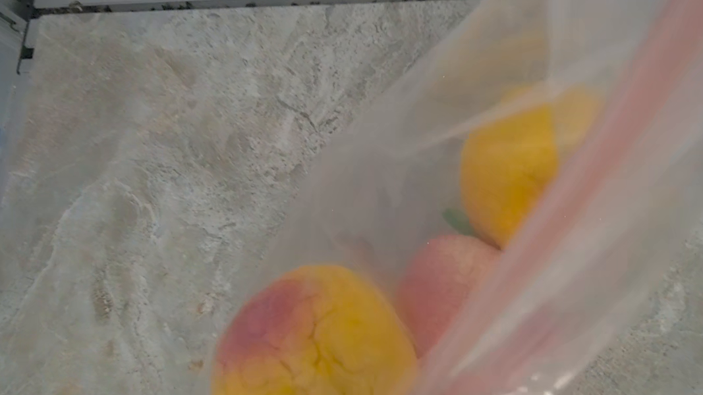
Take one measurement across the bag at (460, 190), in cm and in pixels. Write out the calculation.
True size: about 16.0 cm
Opposite edges: (355, 120), (638, 308)
Apparent size = sqrt((638 - 355)^2 + (308 - 120)^2) = 340 px
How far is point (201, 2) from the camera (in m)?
0.28
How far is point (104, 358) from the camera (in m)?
0.25
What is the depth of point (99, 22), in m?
0.29
